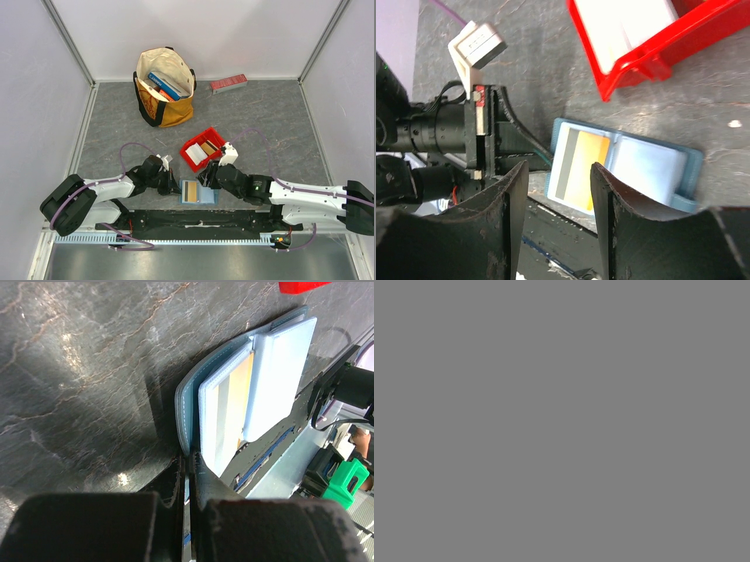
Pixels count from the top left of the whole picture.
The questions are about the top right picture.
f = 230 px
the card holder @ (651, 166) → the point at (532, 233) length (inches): 7.8
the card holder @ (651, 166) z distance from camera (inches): 8.3
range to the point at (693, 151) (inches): 8.0
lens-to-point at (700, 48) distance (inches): 7.6
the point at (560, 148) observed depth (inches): 10.6
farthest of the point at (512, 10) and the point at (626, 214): point at (512, 10)
